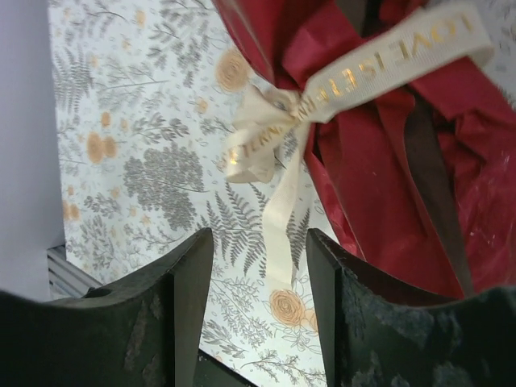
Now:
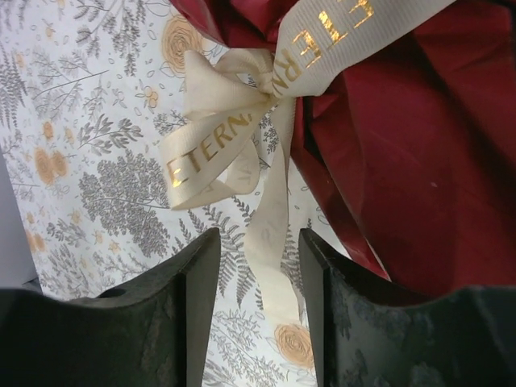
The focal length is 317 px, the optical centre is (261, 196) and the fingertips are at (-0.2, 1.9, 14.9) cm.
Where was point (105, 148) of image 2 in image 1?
[154, 139]
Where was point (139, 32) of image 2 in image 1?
[200, 57]
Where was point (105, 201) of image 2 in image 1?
[145, 181]
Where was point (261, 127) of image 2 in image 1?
[283, 138]
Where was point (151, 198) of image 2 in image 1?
[186, 182]
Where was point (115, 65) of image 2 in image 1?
[176, 77]
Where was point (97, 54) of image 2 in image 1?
[163, 67]
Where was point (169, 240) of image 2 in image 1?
[195, 217]
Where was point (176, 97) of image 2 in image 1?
[221, 108]
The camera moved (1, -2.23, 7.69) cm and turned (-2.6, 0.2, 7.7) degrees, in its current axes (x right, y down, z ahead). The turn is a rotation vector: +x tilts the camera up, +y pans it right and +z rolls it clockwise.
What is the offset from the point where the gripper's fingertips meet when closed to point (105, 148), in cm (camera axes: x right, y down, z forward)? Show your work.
In image 1: (154, 139)
Lens distortion: small
With the camera's turn undone = (154, 139) rotated by (2.6, -0.2, -7.7) degrees = (144, 139)
Disparity in x = 144 - 105 = 39 px
Pixels from centre = 144 - 261 = -117 px
Depth = (focal length × move right - pixels from centre × move ahead) / disparity = (317 × 1 - (-117) × 7.69) / 39 = (317 - (-899.73)) / 39 = 1216.73 / 39 = 31.2 cm
Right of the camera ≈ -15.6 cm
Down from the camera ≈ -4.8 cm
From the fingertips = (right, down, depth) - fingertips = (-15.6, -4.8, 31.2) - (-0.2, 1.9, 14.9) = (-15.4, -6.7, 16.3) cm
Between the fingers? no
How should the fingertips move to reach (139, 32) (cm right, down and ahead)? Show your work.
In image 1: (200, 57)
Lens distortion: small
With the camera's turn undone = (200, 57) rotated by (2.6, -0.2, -7.7) degrees = (178, 49)
Disparity in x = 178 - 139 = 39 px
Pixels from centre = 178 - 261 = -83 px
Depth = (focal length × move right - pixels from centre × move ahead) / disparity = (317 × 1 - (-83) × 7.69) / 39 = (317 - (-638.27)) / 39 = 955.27 / 39 = 24.5 cm
Right of the camera ≈ -9.5 cm
Down from the camera ≈ -12.9 cm
From the fingertips = (right, down, depth) - fingertips = (-9.5, -12.9, 24.5) - (-0.2, 1.9, 14.9) = (-9.3, -14.8, 9.6) cm
Between the fingers? no
